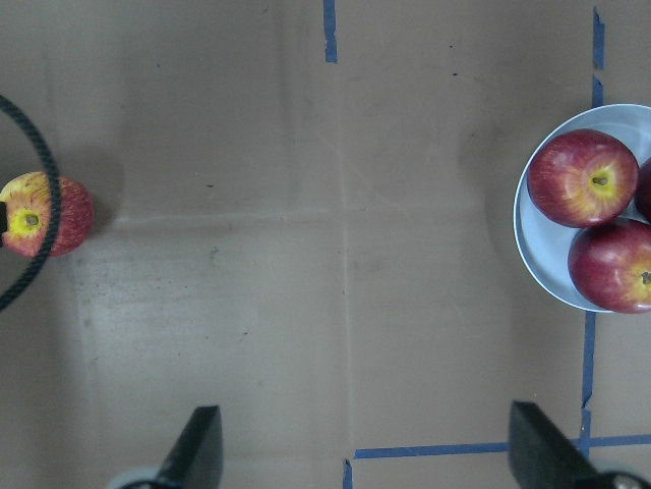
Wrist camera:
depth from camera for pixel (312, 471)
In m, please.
0.46 m, roughly.

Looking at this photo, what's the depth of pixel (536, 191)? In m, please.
Pixel (536, 191) sits about 0.38 m away.

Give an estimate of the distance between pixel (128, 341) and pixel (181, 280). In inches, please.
About 3 in apart.

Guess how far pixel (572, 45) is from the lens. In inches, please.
Estimated at 16 in.

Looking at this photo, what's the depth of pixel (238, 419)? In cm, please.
That's 45 cm.

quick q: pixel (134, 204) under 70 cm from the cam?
yes

